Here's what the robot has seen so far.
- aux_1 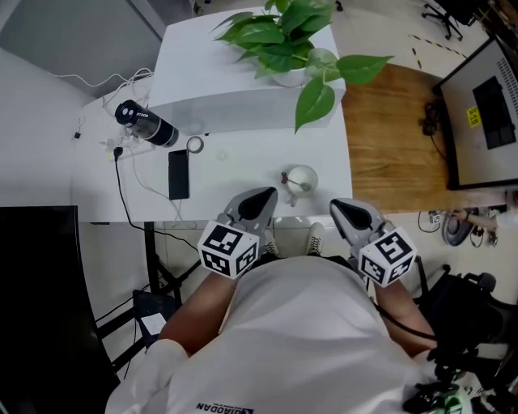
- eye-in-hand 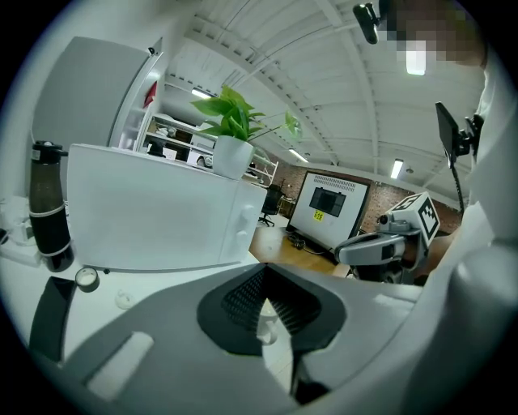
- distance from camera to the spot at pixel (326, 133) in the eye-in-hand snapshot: 9.2 ft
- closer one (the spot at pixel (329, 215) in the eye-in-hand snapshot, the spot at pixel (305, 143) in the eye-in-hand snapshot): the spot at pixel (329, 215) in the eye-in-hand snapshot
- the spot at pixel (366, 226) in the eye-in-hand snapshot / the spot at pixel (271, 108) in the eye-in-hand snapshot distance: 15.1 ft
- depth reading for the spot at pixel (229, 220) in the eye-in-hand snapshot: 1.0 ft
